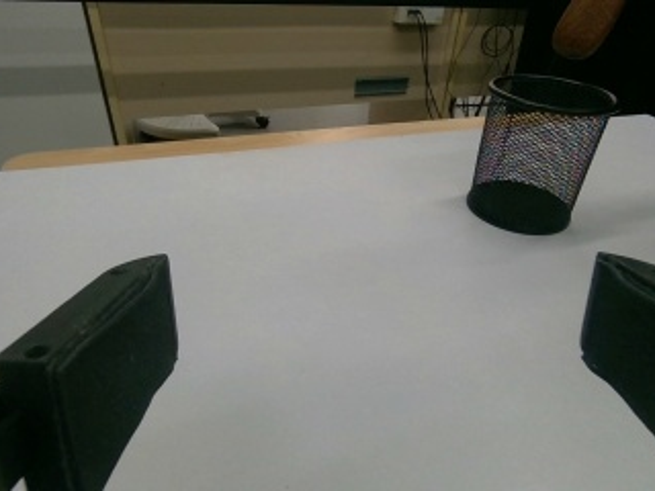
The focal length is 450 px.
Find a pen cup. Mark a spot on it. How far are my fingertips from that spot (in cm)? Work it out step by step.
Where the fingertips would meet: pixel (370, 271), depth ~ 11.2 cm
Pen cup: pixel (547, 113), depth ~ 28.9 cm
Ahead = object depth - fingertip depth = 28.9 - 11.2 = 17.7 cm
Right of the fingertips ~ 13.3 cm
Down from the fingertips ~ -9.3 cm
Total distance = sqrt(ahead**2 + right**2 + down**2) = sqrt(17.7**2 + 13.3**2 + (-9.3)**2) = 24.0 cm
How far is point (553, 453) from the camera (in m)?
0.188
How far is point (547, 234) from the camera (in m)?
0.339
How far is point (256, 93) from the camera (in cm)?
145.6
